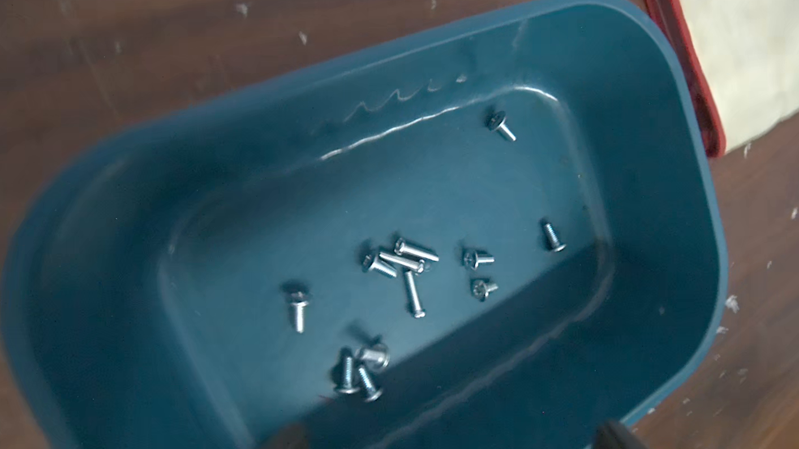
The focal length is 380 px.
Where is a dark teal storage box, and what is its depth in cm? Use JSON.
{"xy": [243, 197], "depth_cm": 16.6}
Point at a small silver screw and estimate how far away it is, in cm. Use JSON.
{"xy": [409, 275], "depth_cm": 19.1}
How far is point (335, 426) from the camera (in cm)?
18.2
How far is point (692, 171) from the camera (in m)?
0.171
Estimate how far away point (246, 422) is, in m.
0.170
